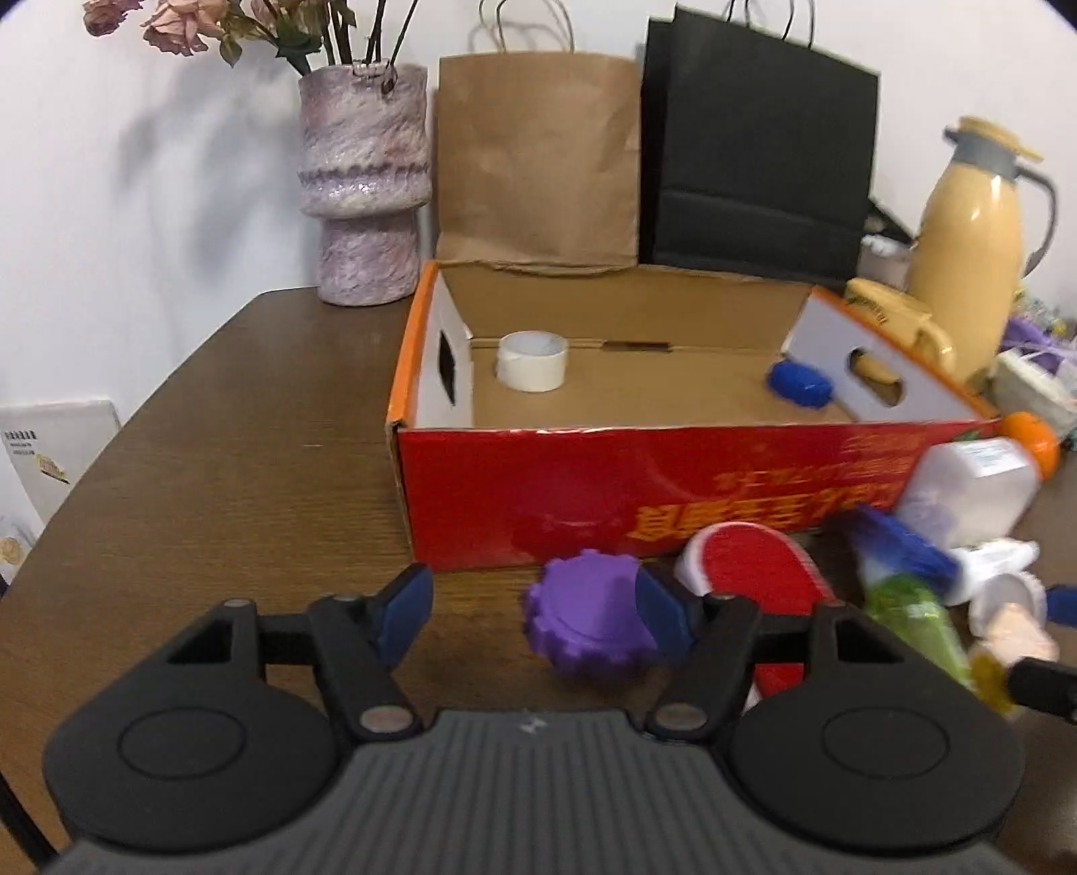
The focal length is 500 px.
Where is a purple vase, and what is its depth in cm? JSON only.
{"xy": [364, 174], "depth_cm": 37.7}
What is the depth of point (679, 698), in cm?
6.4
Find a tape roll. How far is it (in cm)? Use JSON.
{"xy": [532, 359], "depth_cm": 31.1}
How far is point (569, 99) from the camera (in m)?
0.40
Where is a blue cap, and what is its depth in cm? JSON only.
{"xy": [794, 381], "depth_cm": 33.7}
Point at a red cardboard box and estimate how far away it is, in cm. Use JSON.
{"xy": [664, 435], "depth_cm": 16.7}
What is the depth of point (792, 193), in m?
0.41
